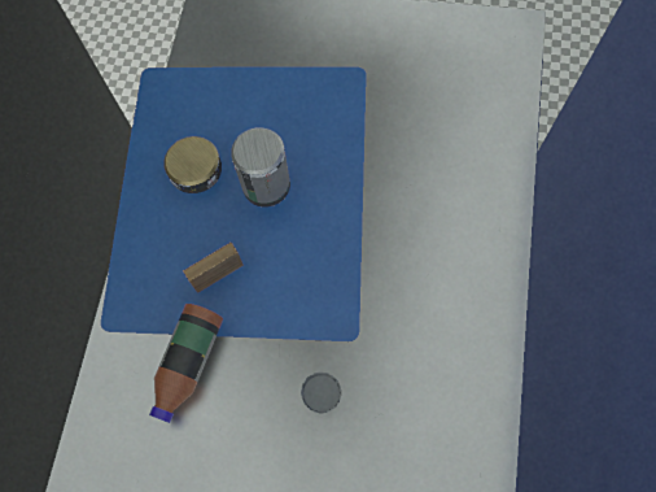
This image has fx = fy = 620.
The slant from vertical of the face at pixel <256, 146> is 90°.
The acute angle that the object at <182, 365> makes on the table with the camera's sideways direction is 71°.
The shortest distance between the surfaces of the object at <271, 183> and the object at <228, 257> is 0.083 m.
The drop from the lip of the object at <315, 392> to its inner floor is 0.010 m.
